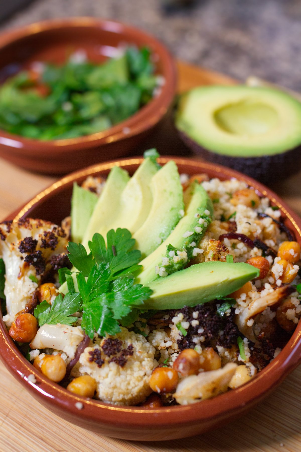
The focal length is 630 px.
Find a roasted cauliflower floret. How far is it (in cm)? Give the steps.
Location: (120, 367)
Edge pixels: (102, 339), (141, 401)
Apparent size = sqrt((141 - 102)^2 + (401 - 339)^2) = 73 px
True size ≈ 3.4 cm
Depth = focal length * true size / apparent size = 630 * 3.4 / 73 = 29.3 cm
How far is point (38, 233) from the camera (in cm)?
34.0
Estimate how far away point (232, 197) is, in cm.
35.9
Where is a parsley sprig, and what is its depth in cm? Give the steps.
Location: (99, 285)
Edge pixels: (71, 323), (134, 238)
Apparent size = sqrt((134 - 71)^2 + (323 - 238)^2) = 106 px
True size ≈ 5.2 cm
Depth = focal length * true size / apparent size = 630 * 5.2 / 106 = 30.9 cm
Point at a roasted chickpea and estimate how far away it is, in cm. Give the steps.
Location: (283, 317)
Edge pixels: (284, 300), (286, 330)
Apparent size = sqrt((286 - 284)^2 + (330 - 300)^2) = 30 px
True size ≈ 1.5 cm
Depth = focal length * true size / apparent size = 630 * 1.5 / 30 = 31.5 cm
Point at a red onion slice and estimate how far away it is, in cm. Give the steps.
Location: (77, 355)
Edge pixels: (63, 380), (87, 335)
Apparent size = sqrt((87 - 63)^2 + (380 - 335)^2) = 51 px
True size ≈ 2.4 cm
Depth = focal length * true size / apparent size = 630 * 2.4 / 51 = 29.6 cm
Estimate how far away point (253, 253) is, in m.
0.33
